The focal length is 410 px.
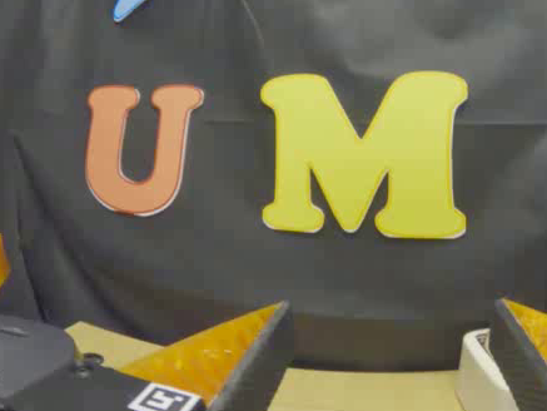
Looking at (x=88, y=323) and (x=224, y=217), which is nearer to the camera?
(x=224, y=217)

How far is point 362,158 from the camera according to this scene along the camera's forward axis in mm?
621

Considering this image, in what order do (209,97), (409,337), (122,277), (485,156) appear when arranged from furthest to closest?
(122,277), (209,97), (409,337), (485,156)

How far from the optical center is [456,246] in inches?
22.69

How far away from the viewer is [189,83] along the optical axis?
76.4cm

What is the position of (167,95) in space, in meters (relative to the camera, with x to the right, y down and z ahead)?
(-0.224, -0.239, 0.788)

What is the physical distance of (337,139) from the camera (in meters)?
0.64

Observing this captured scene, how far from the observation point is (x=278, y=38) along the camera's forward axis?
66.6 cm

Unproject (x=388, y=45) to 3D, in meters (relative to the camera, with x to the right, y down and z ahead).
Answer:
(0.173, -0.285, 0.582)

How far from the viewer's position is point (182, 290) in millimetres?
809

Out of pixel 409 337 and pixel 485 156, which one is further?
pixel 409 337

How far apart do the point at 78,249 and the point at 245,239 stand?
48.4 centimetres

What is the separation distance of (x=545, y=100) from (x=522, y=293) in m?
0.34

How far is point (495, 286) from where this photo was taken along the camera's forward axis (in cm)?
56.1

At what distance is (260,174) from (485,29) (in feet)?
1.51

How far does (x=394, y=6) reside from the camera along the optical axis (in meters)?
0.57

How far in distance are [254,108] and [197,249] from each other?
12.49 inches

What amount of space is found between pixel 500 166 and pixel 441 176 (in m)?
0.09

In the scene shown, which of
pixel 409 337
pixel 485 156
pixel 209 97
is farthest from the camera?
pixel 209 97

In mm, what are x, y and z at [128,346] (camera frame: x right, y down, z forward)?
(-359, 373, 869)

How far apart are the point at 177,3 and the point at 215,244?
0.56 meters

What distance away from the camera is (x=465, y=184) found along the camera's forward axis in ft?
1.82

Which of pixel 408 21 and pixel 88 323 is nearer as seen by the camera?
pixel 408 21
